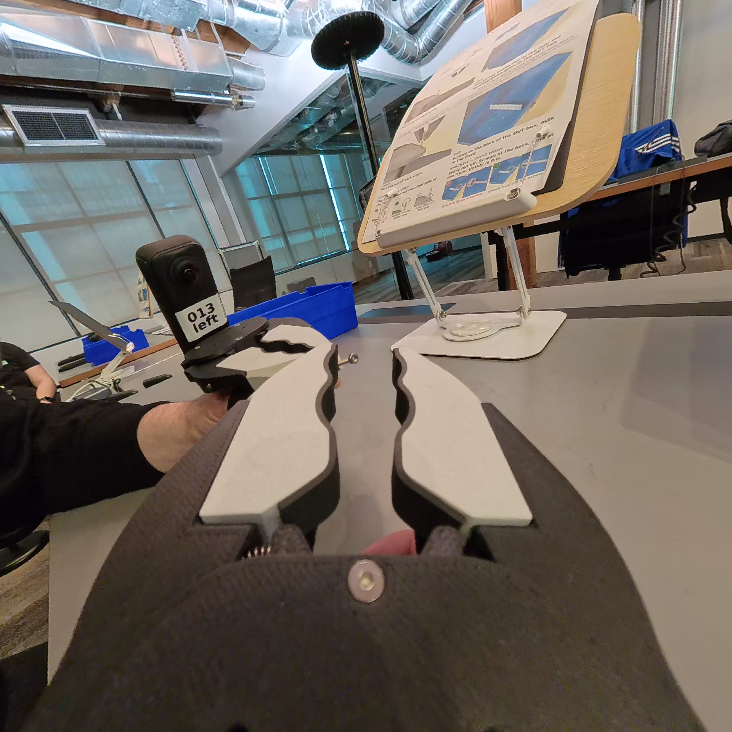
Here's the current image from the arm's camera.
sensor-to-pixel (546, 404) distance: 0.275 m
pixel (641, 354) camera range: 0.305 m
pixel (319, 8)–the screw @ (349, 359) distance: 3.755 m
